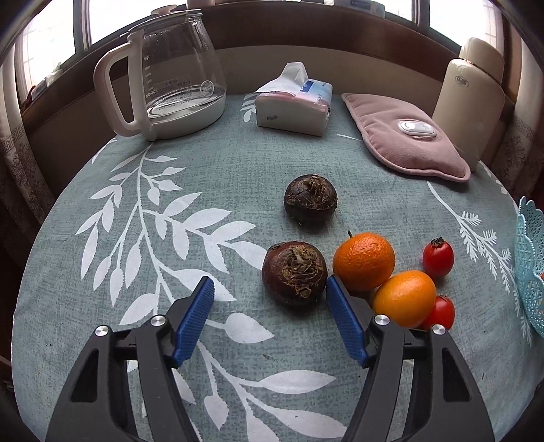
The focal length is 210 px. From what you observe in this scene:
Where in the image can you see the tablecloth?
[170,210]

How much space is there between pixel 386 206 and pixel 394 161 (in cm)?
7.1

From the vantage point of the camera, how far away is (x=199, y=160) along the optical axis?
0.209m

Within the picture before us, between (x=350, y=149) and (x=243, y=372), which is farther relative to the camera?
(x=350, y=149)

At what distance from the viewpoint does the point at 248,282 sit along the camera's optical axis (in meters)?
0.131

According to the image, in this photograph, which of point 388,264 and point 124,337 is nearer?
point 124,337

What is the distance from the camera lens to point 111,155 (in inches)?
9.09

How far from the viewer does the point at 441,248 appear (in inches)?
4.63

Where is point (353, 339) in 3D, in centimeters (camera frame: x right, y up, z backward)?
(3.5, -4.7, -7.3)

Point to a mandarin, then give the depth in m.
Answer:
(363,260), 0.107 m

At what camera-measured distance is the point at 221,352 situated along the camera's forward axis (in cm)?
10.3

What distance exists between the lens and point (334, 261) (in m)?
0.121

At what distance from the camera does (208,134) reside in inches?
10.11

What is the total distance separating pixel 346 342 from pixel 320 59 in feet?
1.635

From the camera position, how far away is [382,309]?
0.317 ft

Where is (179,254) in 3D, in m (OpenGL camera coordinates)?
(-0.067, -0.022, -0.142)

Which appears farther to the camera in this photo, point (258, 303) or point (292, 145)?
point (292, 145)

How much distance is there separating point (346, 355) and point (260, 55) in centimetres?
50.4

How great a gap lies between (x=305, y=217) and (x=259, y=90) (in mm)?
198
